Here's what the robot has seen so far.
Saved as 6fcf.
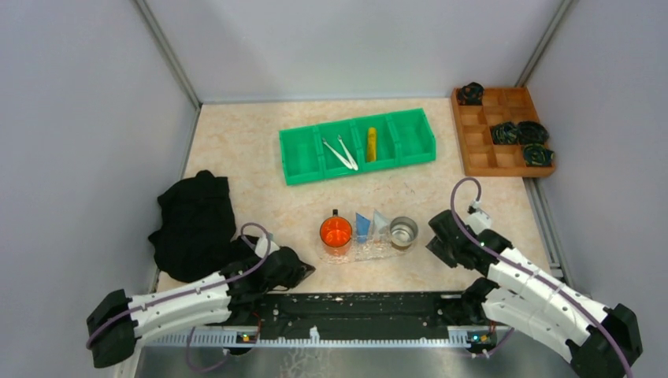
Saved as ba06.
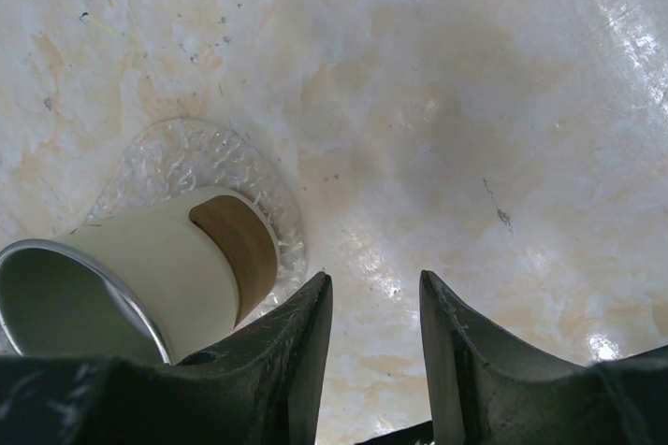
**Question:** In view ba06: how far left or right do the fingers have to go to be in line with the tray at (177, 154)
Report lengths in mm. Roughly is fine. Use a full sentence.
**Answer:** The TCP must translate sideways to align with the tray at (177, 154), by 102mm to the left.

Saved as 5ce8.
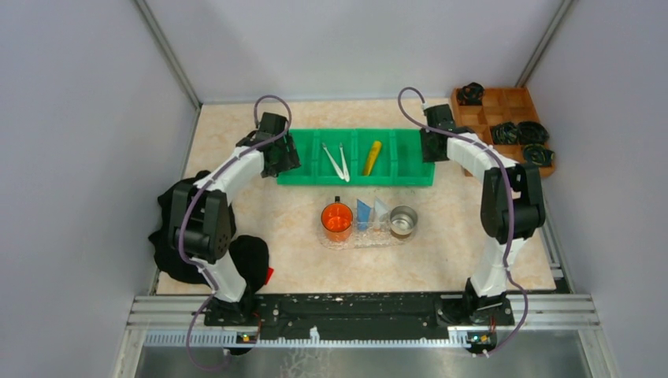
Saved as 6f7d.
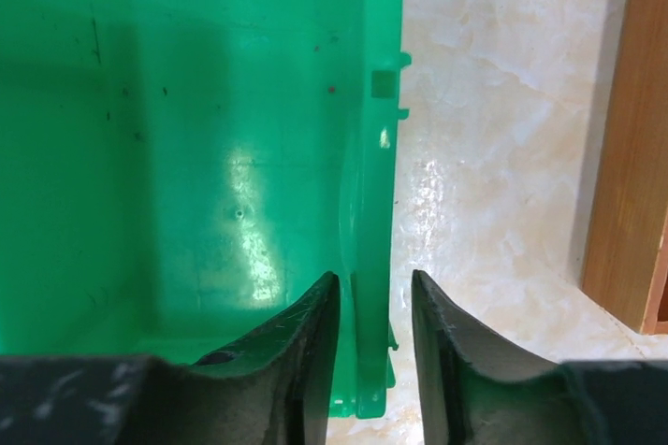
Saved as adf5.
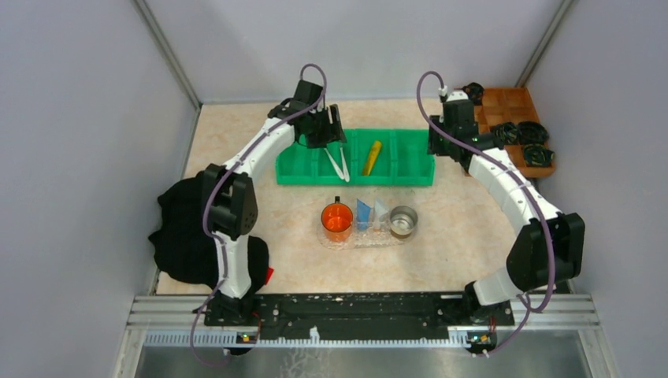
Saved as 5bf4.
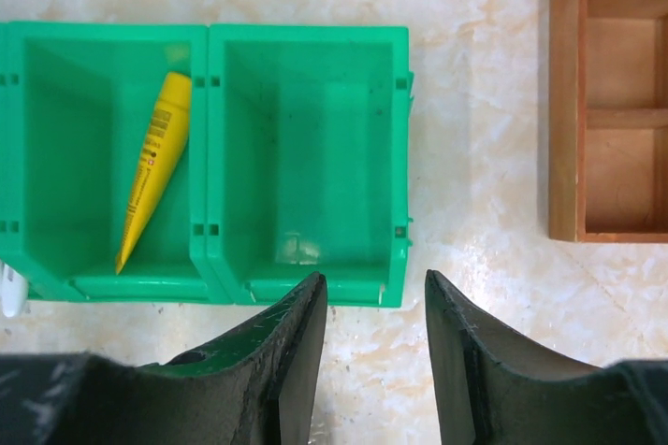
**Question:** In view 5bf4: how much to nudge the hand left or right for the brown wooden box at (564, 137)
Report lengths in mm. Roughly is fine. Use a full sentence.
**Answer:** Measured sideways from the fingers, the position of the brown wooden box at (564, 137) is 133mm to the right.

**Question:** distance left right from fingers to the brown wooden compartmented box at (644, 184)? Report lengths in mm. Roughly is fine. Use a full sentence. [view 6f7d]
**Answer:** To line the gripper up with the brown wooden compartmented box at (644, 184), it needs to move 115mm to the right.

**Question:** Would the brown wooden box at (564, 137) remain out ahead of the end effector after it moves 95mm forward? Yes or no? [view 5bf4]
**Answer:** yes

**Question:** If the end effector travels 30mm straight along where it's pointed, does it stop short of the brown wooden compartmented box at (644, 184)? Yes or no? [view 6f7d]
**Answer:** yes

